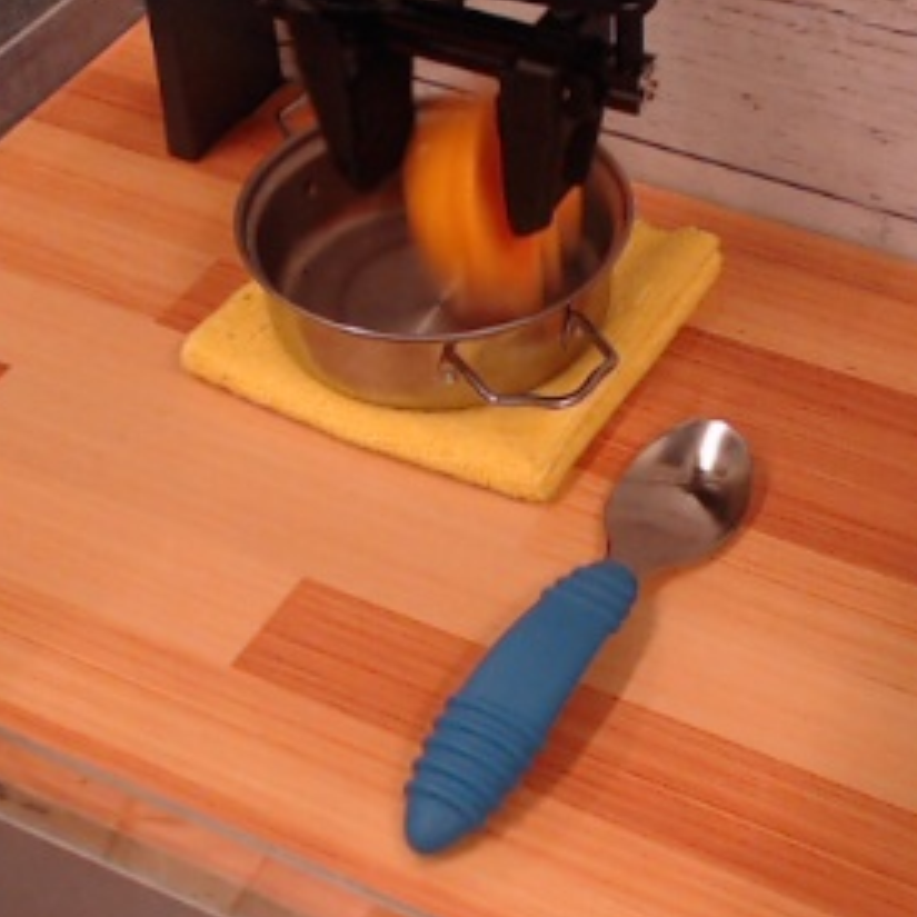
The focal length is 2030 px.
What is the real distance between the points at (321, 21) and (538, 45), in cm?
5.4
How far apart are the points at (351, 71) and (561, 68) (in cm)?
6.2
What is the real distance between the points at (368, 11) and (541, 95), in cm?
5.2
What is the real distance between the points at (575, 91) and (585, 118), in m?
0.026
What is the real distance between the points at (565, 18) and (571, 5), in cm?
1.3
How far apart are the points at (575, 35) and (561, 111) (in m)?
0.017
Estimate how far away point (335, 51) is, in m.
0.471
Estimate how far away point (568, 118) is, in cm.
45.6
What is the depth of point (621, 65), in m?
0.449
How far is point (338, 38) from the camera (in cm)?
47.0
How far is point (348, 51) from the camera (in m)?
0.476
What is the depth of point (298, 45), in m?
0.475
